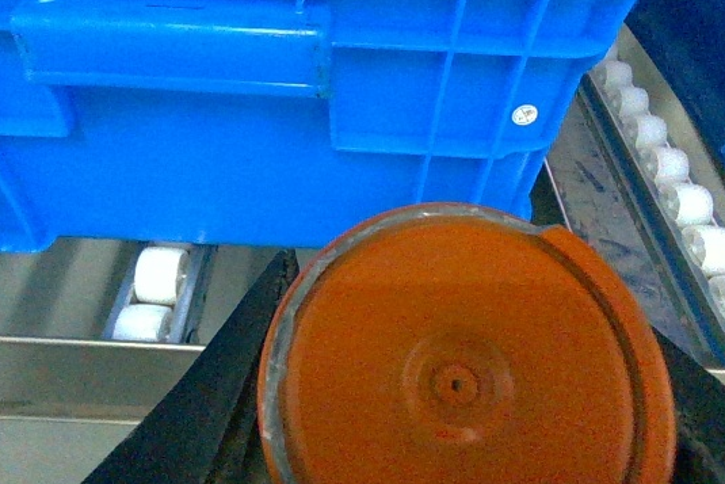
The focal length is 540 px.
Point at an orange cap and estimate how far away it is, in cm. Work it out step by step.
Pixel: (466, 359)
Edges: (264, 347), (657, 347)
Size in pixels = 657 - 264 = 393 px
Physical size ≈ 4.7 cm
Distance = focal length · physical size / size in pixels = 540 · 4.7 / 393 = 6.5 cm
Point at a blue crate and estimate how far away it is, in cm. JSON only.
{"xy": [237, 42], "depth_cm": 16.9}
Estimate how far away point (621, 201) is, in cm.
35.0
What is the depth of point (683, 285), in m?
0.306
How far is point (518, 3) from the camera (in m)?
0.176
